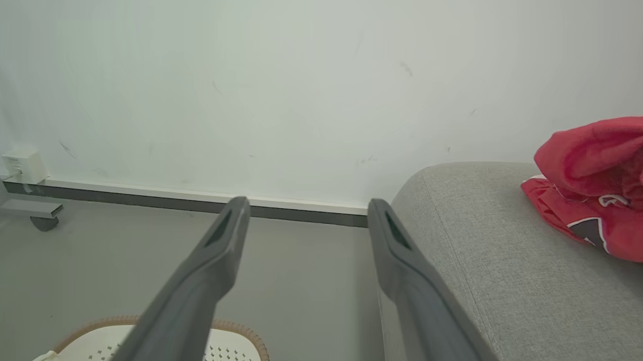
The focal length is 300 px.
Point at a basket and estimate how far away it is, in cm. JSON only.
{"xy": [86, 350], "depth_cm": 42.3}
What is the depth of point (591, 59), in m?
0.577
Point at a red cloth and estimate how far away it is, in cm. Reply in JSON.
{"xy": [627, 158], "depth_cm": 22.9}
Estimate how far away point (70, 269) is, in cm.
69.9
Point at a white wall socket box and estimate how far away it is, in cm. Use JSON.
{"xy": [23, 158], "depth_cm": 82.9}
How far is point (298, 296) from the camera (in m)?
0.663
